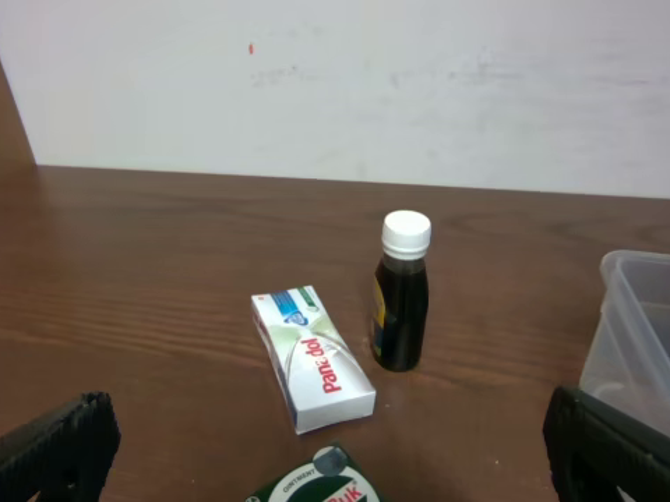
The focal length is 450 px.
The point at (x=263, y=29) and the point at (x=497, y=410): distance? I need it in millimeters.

Somewhere around 449 millimeters.

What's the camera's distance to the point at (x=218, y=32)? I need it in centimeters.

It's 51.2 centimeters away.

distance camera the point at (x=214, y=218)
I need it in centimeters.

I'd say 52.2 centimeters.

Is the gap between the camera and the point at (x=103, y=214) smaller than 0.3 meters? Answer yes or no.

No

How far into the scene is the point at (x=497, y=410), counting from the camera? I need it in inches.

Roughly 11.7 inches from the viewpoint.

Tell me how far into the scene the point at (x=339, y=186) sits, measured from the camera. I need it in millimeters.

Approximately 599 millimeters.

